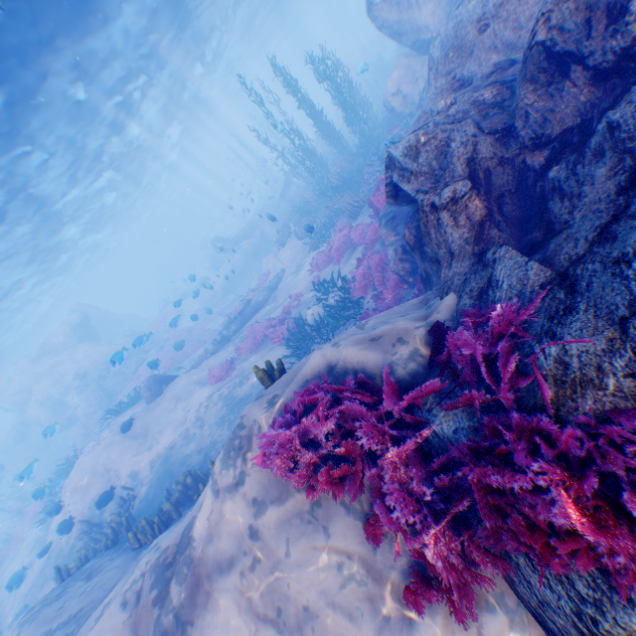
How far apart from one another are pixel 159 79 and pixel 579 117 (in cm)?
2553

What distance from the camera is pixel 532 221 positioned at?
4.56m

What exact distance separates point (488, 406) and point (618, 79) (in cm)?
413

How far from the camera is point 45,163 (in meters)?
16.4

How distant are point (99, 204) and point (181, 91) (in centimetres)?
1243

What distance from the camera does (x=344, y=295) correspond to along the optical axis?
1184 cm

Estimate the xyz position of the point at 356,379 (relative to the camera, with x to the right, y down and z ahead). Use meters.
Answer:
(0.50, 0.80, 4.18)

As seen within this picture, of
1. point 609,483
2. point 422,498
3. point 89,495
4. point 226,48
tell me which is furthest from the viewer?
point 226,48

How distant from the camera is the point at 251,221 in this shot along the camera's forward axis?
105 ft

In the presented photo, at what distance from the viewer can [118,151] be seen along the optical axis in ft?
78.8

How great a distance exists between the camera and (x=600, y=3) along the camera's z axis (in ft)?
11.7

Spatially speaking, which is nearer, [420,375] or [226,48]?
[420,375]

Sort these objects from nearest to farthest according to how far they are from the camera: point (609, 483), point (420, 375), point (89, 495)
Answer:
point (609, 483) → point (420, 375) → point (89, 495)

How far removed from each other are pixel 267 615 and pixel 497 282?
183 inches

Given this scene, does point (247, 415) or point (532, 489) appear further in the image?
point (247, 415)

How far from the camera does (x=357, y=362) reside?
4242mm

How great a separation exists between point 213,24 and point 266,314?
70.0ft

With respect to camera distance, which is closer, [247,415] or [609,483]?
[609,483]

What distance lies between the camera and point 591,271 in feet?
8.79

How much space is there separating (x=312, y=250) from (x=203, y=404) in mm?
9784

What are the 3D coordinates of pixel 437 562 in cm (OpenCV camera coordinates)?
(106, 216, 280)

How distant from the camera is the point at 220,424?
463 inches

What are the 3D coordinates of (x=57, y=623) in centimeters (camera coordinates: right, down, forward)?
(-533, 624, 650)
